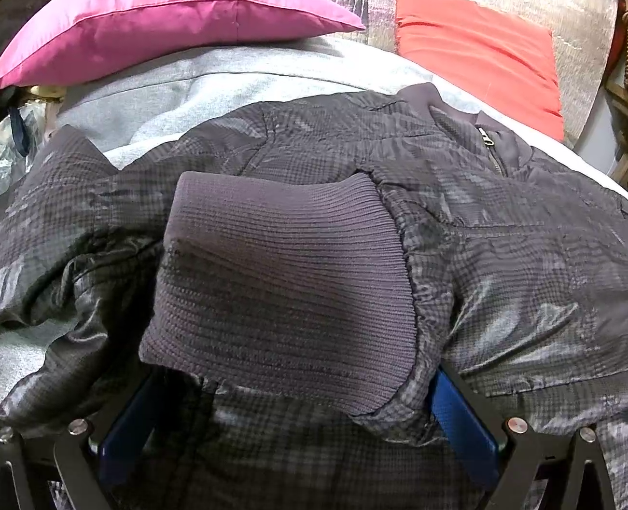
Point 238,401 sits 0.10 meters from the camera.
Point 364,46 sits 0.37 meters from the camera.
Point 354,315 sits 0.09 meters from the camera.
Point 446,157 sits 0.21 meters from the camera.
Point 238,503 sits 0.07 meters from the camera.
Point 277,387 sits 0.08 meters from the camera.
